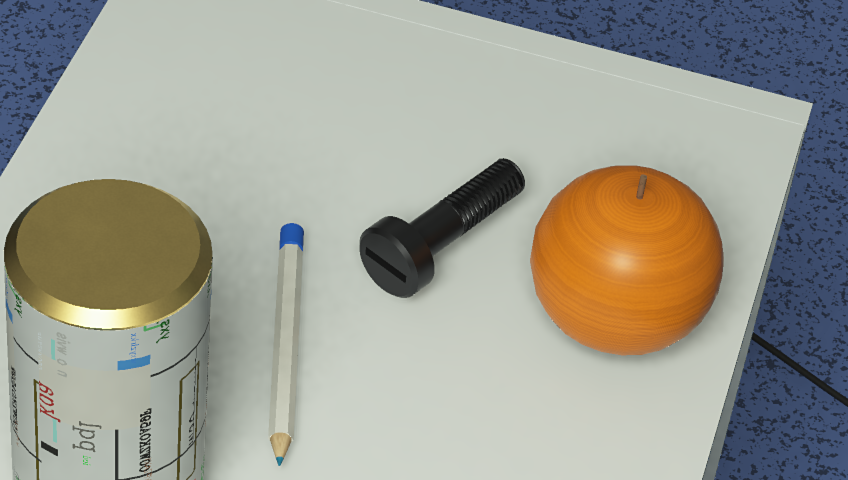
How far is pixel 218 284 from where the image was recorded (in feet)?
3.250

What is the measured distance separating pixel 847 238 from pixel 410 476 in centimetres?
61.8

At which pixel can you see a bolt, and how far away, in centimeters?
[418,240], 97.6 centimeters

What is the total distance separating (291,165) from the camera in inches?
40.90

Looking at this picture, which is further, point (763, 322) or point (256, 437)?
point (763, 322)

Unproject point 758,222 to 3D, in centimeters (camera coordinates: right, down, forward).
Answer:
(13.2, -0.7, 103.9)

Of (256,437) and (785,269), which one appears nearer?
(256,437)

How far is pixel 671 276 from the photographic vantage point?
940 mm

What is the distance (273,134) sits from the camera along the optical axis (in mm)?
1050

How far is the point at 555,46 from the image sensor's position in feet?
3.615

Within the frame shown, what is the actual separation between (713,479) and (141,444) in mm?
454

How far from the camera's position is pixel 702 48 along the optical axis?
5.244 ft

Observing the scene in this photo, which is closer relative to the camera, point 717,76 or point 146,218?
point 146,218

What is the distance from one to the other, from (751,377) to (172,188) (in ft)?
1.590

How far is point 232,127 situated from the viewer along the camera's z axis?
1.051m

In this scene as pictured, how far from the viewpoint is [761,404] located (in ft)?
4.592

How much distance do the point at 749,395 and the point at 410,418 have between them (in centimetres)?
48.6

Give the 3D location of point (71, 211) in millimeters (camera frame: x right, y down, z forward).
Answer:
(-113, -9, 840)
